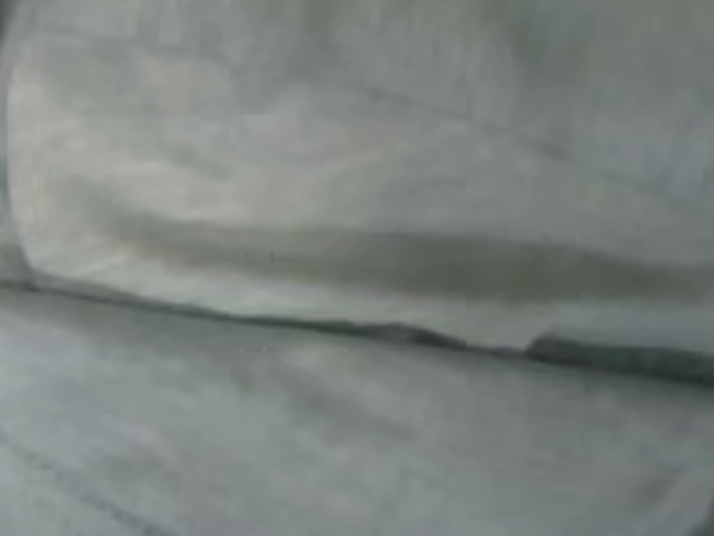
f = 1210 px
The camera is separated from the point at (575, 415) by 21.9 cm.
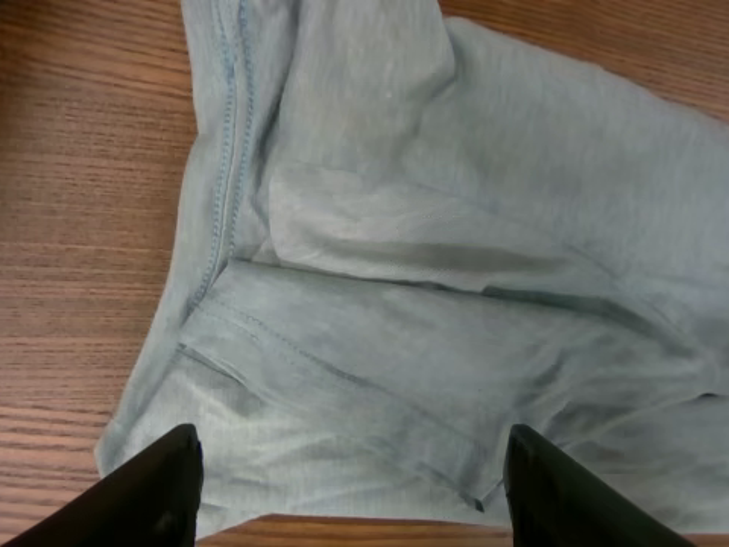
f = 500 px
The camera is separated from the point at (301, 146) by 18.3 cm.
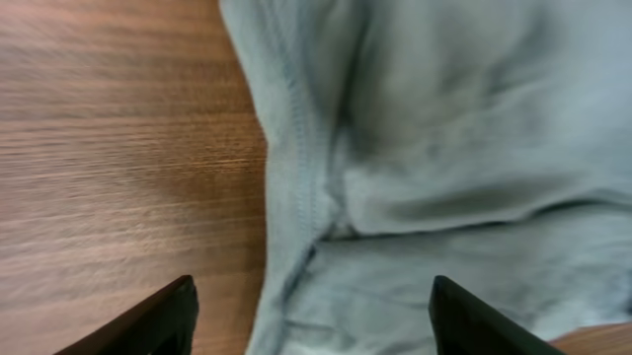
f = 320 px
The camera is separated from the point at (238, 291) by 13.8 cm.
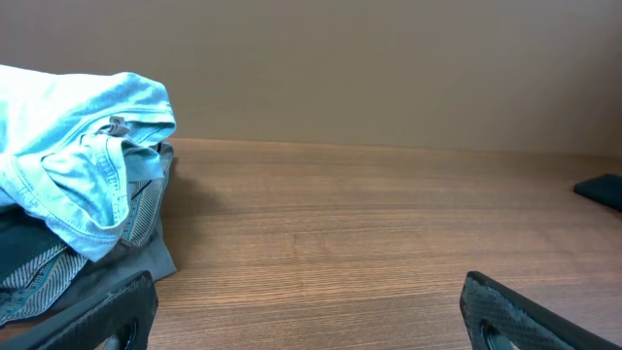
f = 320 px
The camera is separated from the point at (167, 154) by 41.8 cm.
